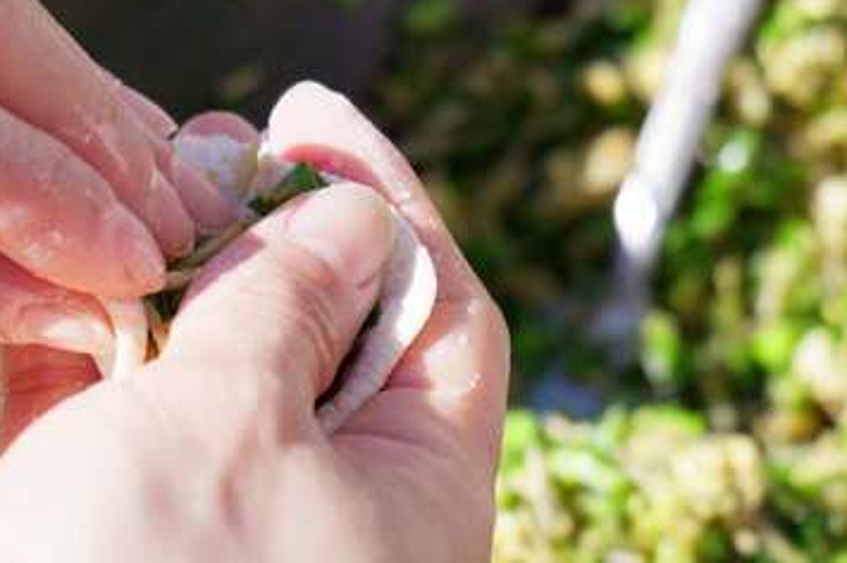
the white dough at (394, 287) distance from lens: 17.7 inches
